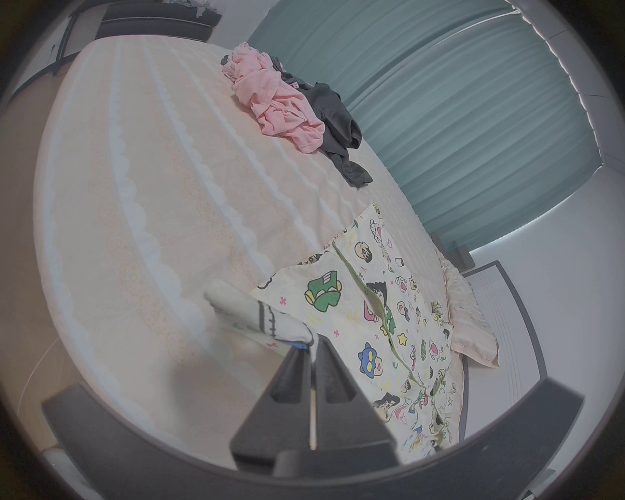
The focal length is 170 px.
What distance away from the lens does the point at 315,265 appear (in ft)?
0.568

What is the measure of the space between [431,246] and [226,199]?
121.3cm

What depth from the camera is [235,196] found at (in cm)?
16.1

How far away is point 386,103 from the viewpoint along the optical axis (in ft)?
3.370

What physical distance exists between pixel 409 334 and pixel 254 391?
0.980ft

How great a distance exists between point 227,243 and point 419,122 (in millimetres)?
1631

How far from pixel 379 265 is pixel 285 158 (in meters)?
0.241

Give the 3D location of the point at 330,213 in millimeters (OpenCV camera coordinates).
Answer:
(29, -58, 263)

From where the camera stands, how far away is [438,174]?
3.741ft

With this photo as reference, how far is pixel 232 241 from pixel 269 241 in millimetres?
39

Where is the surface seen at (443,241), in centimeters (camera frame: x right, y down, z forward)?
(132.3, -8.8, 142.7)

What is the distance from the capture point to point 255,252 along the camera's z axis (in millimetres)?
152

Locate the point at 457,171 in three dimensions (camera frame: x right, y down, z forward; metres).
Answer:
(1.214, -0.660, 1.048)

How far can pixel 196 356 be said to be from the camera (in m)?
0.087

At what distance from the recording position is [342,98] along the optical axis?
113.5cm

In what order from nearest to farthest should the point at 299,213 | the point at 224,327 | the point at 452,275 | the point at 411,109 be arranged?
the point at 224,327 < the point at 299,213 < the point at 452,275 < the point at 411,109

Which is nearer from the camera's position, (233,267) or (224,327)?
(224,327)

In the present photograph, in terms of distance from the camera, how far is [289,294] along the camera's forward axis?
0.153 meters

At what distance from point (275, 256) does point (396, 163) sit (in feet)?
5.001

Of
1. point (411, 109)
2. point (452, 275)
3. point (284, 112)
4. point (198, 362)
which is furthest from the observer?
point (411, 109)

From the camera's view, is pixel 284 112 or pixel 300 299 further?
pixel 284 112

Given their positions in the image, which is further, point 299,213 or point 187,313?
point 299,213

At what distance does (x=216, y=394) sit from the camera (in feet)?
0.270
